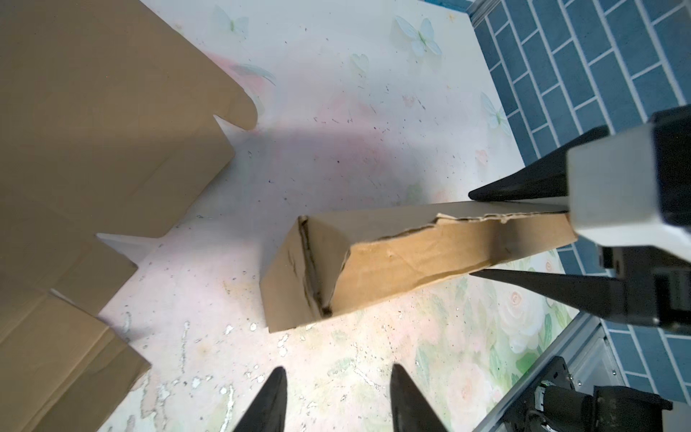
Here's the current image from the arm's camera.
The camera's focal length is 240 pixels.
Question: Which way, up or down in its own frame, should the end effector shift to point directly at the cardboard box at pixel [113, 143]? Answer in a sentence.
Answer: The gripper should go up.

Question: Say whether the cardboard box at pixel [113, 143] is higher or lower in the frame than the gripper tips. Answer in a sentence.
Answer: In the frame, the cardboard box at pixel [113, 143] appears higher than the gripper tips.

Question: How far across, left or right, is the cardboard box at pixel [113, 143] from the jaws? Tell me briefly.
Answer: 20.8cm left.

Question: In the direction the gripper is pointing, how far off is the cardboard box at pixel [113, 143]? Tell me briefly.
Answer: Looks like 18.5cm.

